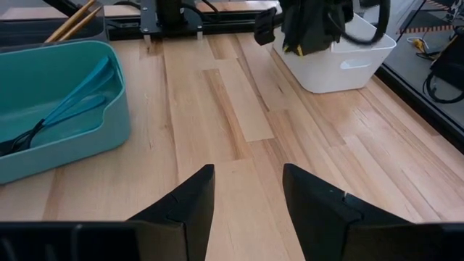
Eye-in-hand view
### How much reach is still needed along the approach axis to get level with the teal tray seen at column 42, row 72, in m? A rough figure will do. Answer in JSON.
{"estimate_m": 0.21}

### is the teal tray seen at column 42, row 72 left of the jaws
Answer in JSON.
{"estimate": true}

